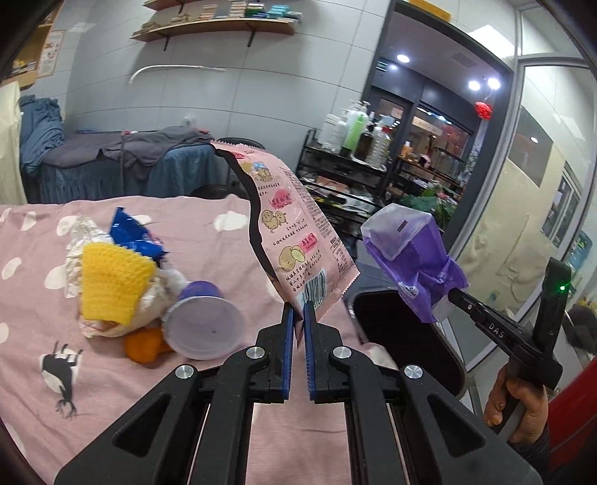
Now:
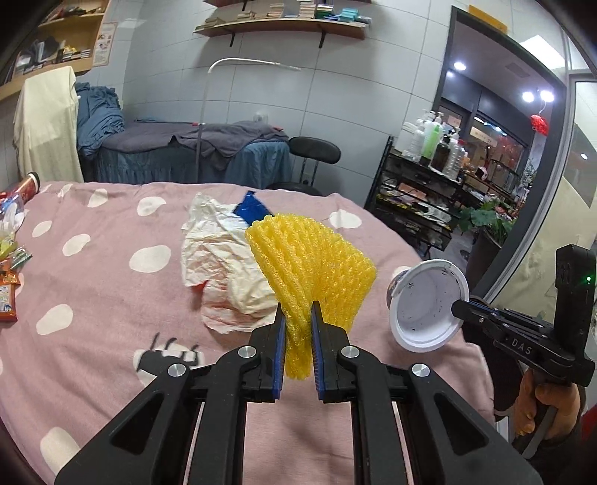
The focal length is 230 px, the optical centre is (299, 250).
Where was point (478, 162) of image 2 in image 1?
[421, 151]
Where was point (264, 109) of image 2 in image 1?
[192, 113]
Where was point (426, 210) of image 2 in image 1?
[344, 201]
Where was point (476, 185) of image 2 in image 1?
[420, 173]
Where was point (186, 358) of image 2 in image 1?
[70, 360]
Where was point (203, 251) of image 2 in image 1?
[79, 267]
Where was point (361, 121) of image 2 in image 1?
[287, 117]
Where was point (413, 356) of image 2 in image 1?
hidden
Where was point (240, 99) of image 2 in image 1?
[171, 104]
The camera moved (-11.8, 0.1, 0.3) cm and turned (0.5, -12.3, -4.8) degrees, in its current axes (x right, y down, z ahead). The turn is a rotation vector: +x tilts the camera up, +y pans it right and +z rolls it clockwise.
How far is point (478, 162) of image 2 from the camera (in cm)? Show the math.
Match in image 1: (421, 151)
Lens distortion: too large to triangulate
Depth by eye ≈ 314.8 cm
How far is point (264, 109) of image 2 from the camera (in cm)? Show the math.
Match in image 1: (192, 113)
Lens distortion: too large to triangulate
Depth by eye ≈ 132.1 cm
